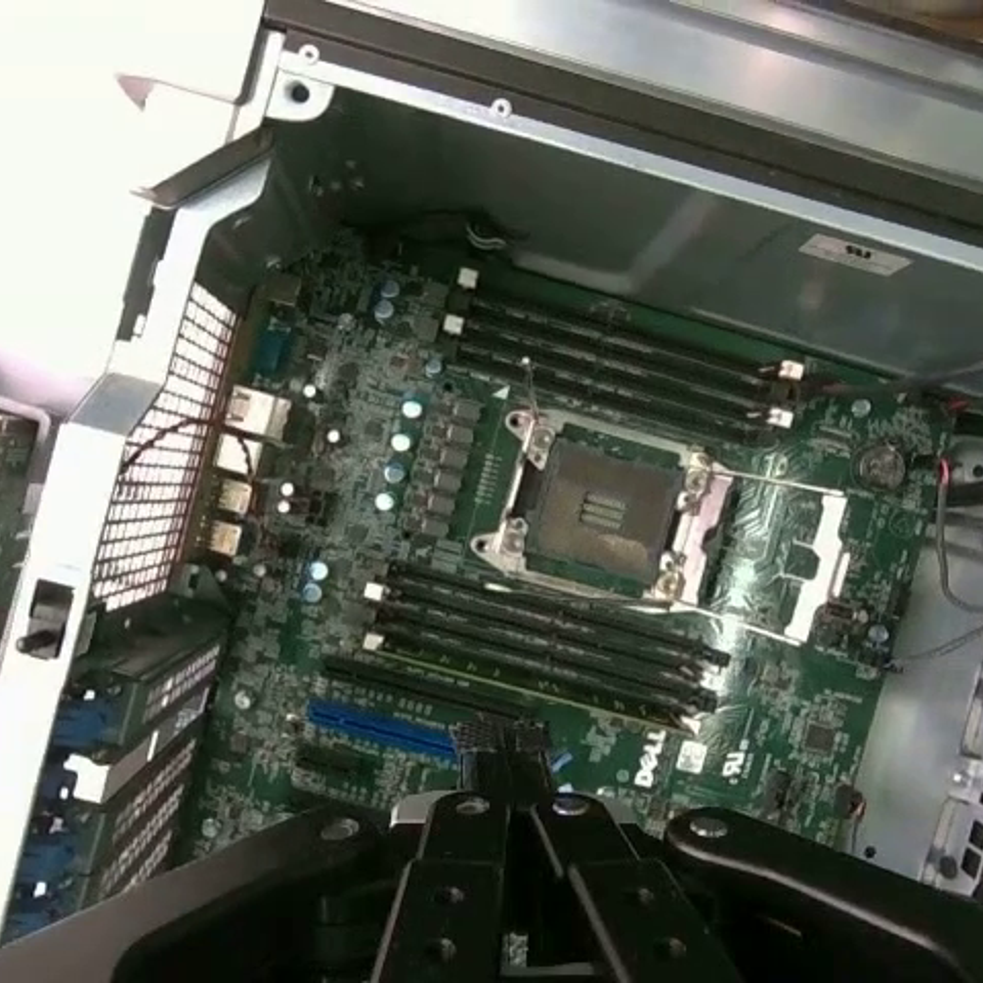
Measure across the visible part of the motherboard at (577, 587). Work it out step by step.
True span ≈ 30.4 cm
Edge pixels: (205, 538), (896, 629)
Span in pixels = √((896 - 205)² + (629 - 538)²) = 697 px
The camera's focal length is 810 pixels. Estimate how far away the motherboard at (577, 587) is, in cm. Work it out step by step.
Depth = focal length × true span / span in pixels = 810 × 30.4 / 697 = 35.3 cm
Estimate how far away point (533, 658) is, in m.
0.35
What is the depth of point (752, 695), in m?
0.36
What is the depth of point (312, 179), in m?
0.26
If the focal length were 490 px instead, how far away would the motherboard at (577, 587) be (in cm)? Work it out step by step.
Depth = focal length × true span / span in pixels = 490 × 30.4 / 697 = 21.4 cm
